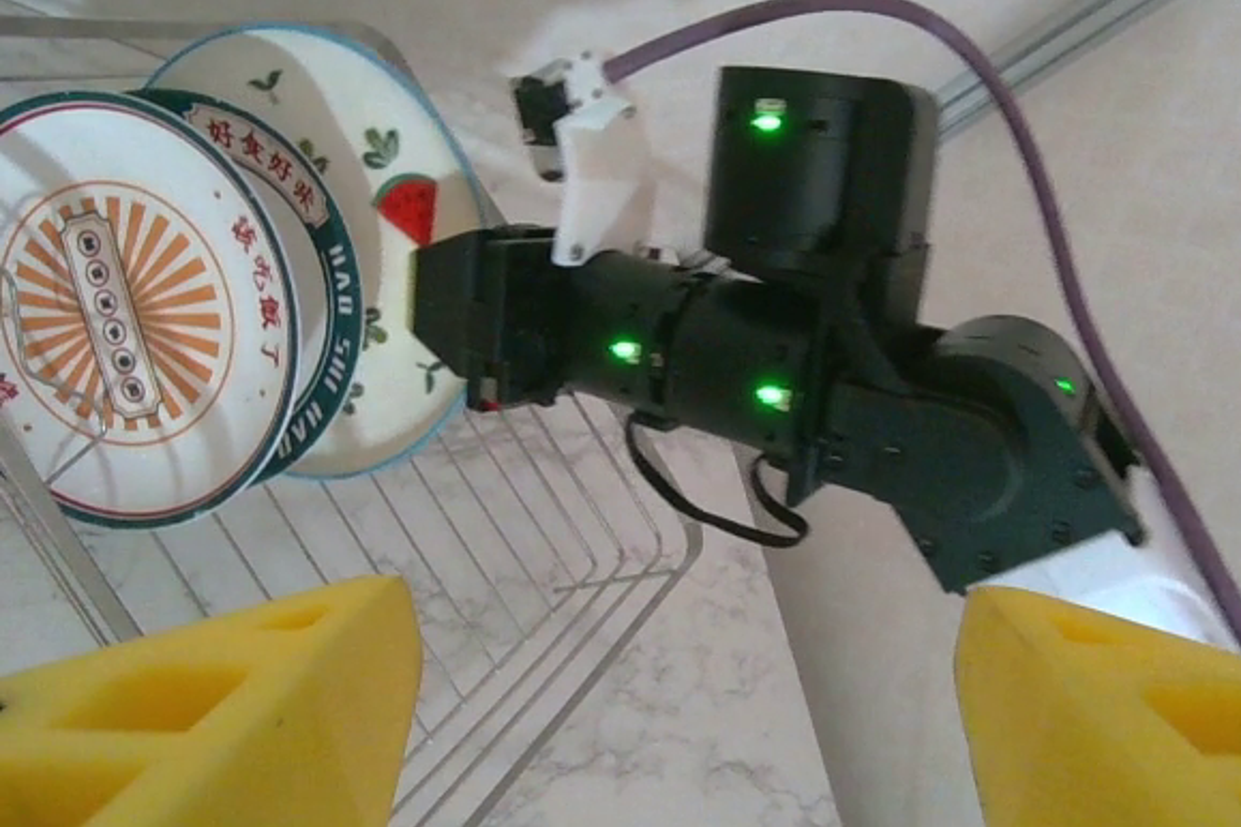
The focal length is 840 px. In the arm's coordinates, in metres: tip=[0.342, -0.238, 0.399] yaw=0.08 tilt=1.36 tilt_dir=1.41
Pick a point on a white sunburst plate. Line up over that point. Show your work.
White sunburst plate: at (151, 352)
Going straight down, the gripper lands: below the picture
Offset right in the picture: about -0.033 m
Offset up in the picture: about 0.195 m
Picture right, in the arm's axes = (cos(yaw), sin(yaw)) = (cos(0.08), sin(0.08)) = (0.997, 0.080)
Picture up, in the arm's axes = (-sin(yaw), cos(yaw)) = (-0.080, 0.997)
Move = offset right * picture right + offset up * picture up = -0.033 * (0.997, 0.080) + 0.195 * (-0.080, 0.997) = (-0.049, 0.192) m
New position = tip + move = (0.342, -0.238) + (-0.049, 0.192) = (0.293, -0.046) m
Distance to move = sqrt((-0.049)^2 + 0.192^2) = 0.198 m
Lined up before the move (within 0.02 m)? 0.198 >= 0.02, so no
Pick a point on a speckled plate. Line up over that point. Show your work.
Speckled plate: at (397, 174)
Going straight down, the gripper lands: below the picture
Offset right in the picture: about 0.007 m
Offset up in the picture: about 0.278 m
Picture right, in the arm's axes = (cos(yaw), sin(yaw)) = (cos(0.08), sin(0.08)) = (0.997, 0.080)
Picture up, in the arm's axes = (-sin(yaw), cos(yaw)) = (-0.080, 0.997)
Move = offset right * picture right + offset up * picture up = 0.007 * (0.997, 0.080) + 0.278 * (-0.080, 0.997) = (-0.015, 0.278) m
New position = tip + move = (0.342, -0.238) + (-0.015, 0.278) = (0.327, 0.040) m
Distance to move = sqrt((-0.015)^2 + 0.278^2) = 0.278 m
Lined up before the move (within 0.02 m)? 0.278 >= 0.02, so no
